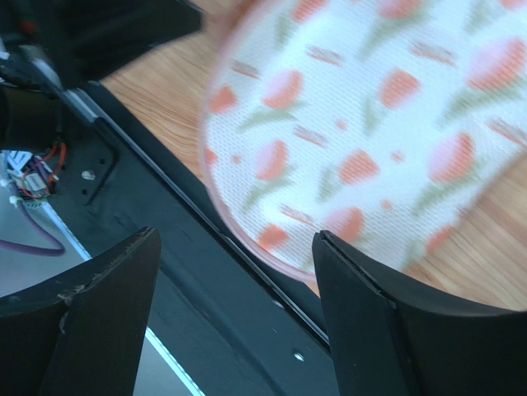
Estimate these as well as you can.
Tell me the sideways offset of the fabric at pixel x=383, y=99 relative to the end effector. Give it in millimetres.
84 right

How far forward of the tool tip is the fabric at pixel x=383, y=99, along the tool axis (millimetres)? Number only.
89

